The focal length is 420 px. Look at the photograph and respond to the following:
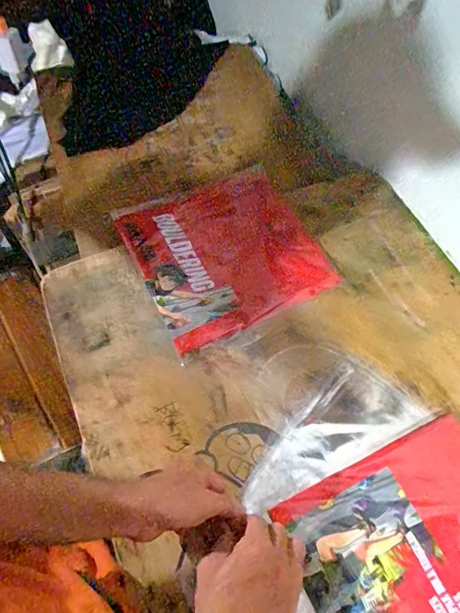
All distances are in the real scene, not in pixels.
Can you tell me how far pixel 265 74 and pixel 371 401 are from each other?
0.83m

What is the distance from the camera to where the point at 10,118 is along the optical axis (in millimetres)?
841

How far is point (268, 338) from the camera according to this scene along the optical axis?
1.939ft

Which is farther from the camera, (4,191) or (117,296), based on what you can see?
(4,191)

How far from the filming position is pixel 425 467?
51.5 centimetres

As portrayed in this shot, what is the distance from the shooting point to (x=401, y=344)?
1.973 feet

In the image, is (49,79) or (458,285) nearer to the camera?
(458,285)

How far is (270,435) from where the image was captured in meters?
0.53

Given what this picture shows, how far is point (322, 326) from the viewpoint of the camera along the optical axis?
601 millimetres

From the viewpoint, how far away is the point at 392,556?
0.47 meters

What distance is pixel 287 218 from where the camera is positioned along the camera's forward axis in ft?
2.24

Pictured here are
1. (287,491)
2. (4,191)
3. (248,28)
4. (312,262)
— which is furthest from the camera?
(248,28)

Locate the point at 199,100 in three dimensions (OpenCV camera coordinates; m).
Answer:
(-0.063, -0.425, 0.858)

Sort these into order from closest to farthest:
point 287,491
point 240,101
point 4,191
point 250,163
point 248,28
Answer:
1. point 287,491
2. point 250,163
3. point 4,191
4. point 248,28
5. point 240,101

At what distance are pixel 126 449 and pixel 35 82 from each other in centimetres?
74.9

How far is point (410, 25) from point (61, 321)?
0.65 meters

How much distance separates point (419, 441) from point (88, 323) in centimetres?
46.1

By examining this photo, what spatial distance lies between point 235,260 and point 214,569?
0.40 metres

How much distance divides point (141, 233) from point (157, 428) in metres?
0.30

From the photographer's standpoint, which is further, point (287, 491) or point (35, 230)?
point (35, 230)

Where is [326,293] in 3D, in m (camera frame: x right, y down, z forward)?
(0.144, -0.019, 0.625)

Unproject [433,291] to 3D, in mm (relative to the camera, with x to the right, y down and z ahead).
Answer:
(316, -23, 655)

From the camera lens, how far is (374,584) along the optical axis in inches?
17.79
